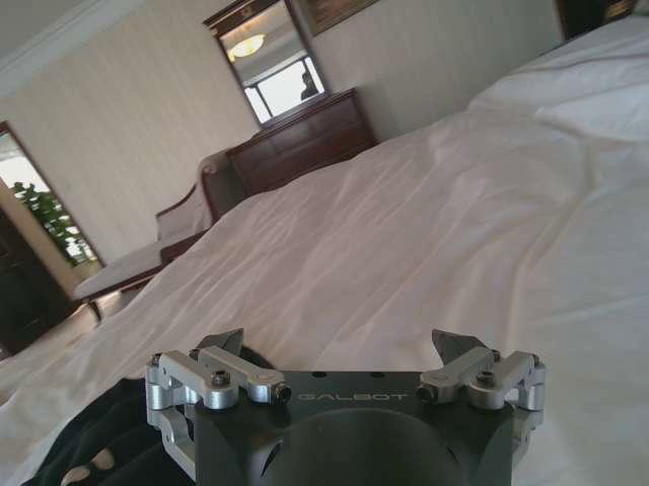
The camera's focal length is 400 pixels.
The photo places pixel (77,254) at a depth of 4.8 meters.
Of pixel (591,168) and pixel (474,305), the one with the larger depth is pixel (591,168).
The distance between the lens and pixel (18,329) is 4.1 meters.
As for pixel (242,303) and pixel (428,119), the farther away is pixel (428,119).
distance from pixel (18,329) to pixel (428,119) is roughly 4.6 meters
